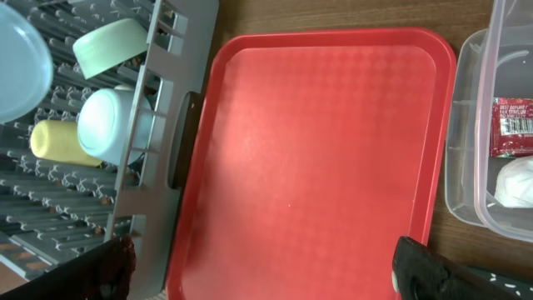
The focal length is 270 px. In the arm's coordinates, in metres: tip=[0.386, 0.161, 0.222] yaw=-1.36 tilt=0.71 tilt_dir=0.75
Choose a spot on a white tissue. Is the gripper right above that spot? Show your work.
White tissue: at (513, 195)
Where the gripper would land: (348, 212)
Gap right in the picture ~ 0.135 m
Gap up in the picture ~ 0.018 m
Picture right, in the arm's axes = (cos(yaw), sin(yaw)) = (cos(-1.36), sin(-1.36)) = (0.209, -0.978)
Picture up, in the arm's axes = (-sin(yaw), cos(yaw)) = (0.978, 0.209)
Move = gap right * picture right + gap up * picture up = 0.135 * (0.209, -0.978) + 0.018 * (0.978, 0.209) = (0.046, -0.128) m
New position = tip + move = (0.386, 0.161) + (0.046, -0.128) = (0.432, 0.033) m
Distance to move = sqrt(0.046**2 + (-0.128)**2) = 0.136 m
Lined up (within 0.02 m)? 0.136 >= 0.02, so no
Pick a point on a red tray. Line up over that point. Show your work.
Red tray: at (311, 184)
Where the gripper would land: (348, 212)
Gap right in the picture ~ -0.040 m
Gap up in the picture ~ 0.031 m
Picture right, in the arm's axes = (cos(yaw), sin(yaw)) = (cos(-1.36), sin(-1.36)) = (0.209, -0.978)
Picture up, in the arm's axes = (-sin(yaw), cos(yaw)) = (0.978, 0.209)
Move = gap right * picture right + gap up * picture up = -0.040 * (0.209, -0.978) + 0.031 * (0.978, 0.209) = (0.022, 0.046) m
New position = tip + move = (0.386, 0.161) + (0.022, 0.046) = (0.408, 0.207) m
Distance to move = sqrt(0.022**2 + 0.046**2) = 0.051 m
Lined up before moving (within 0.02 m)? 0.051 >= 0.02, so no
